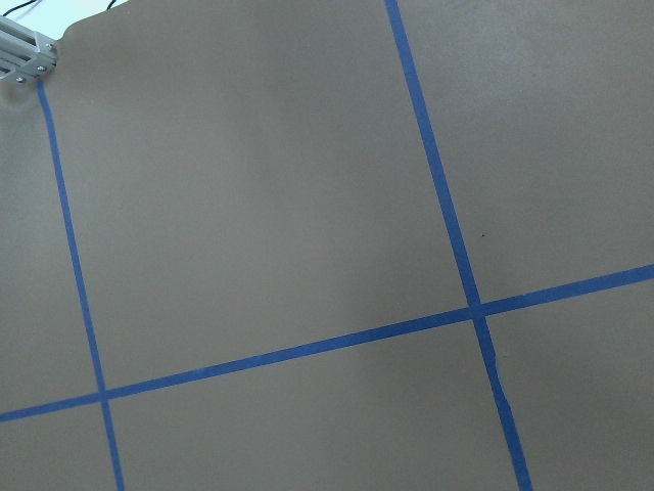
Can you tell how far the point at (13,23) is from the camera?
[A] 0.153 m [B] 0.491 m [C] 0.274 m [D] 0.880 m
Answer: [B]
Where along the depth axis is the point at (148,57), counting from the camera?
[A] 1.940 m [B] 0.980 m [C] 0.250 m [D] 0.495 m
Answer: [D]
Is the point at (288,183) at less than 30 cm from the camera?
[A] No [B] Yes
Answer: [A]
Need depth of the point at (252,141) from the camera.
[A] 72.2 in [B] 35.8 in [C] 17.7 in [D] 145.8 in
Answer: [C]
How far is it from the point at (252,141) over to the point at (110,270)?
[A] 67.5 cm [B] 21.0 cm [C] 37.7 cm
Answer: [B]
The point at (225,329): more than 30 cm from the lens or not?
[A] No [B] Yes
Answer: [B]
